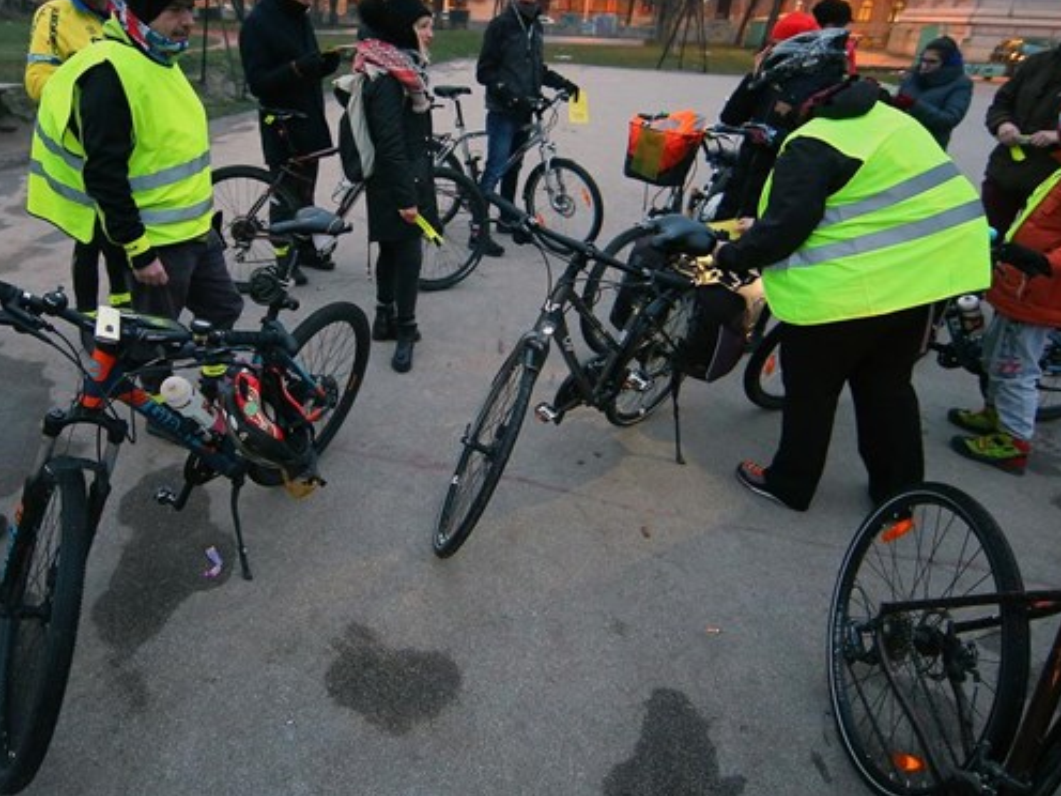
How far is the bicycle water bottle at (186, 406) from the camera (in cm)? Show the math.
Opposite edges: (161, 383), (215, 421)
Actual size ≈ 21.1 cm
Size in the image = √((215 − 161)² + (421 − 383)²) = 66 px
Focal length ≈ 690 px
Distance = focal length × actual size ÷ size in the image = 690 × 21.1 ÷ 66 = 220.6 cm
